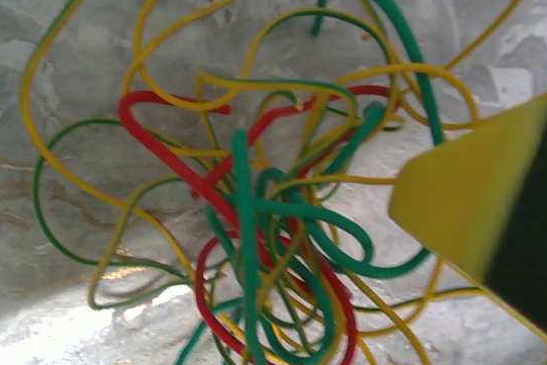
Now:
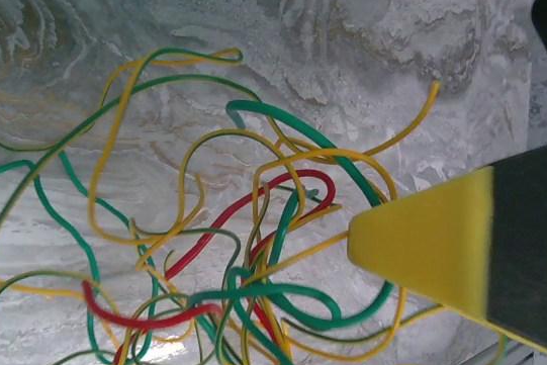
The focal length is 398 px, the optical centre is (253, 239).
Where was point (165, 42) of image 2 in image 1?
out of view
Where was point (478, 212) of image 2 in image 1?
moved
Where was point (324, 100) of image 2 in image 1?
out of view
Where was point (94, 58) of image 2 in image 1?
out of view
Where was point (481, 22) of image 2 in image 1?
out of view
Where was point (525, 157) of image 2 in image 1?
moved
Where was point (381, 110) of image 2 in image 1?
out of view
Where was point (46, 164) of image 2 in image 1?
out of view
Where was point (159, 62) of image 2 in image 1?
out of view
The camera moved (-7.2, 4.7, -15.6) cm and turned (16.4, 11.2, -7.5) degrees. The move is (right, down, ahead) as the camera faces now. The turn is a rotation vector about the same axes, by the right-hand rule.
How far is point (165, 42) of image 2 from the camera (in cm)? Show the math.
Match in image 1: out of view, so can't triangulate
Estimated depth ≈ 21.0 cm
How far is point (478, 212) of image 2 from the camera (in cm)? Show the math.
Match in image 1: it moved, so can't triangulate
Estimated depth ≈ 8.9 cm
